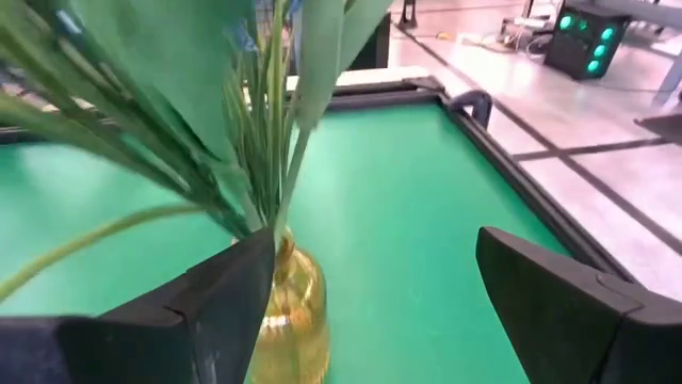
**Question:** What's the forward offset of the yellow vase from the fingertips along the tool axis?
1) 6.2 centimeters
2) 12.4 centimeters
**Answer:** 1

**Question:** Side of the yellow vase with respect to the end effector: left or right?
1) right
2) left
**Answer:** 2

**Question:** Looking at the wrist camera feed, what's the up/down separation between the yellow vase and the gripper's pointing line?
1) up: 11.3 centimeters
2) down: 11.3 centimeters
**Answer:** 2

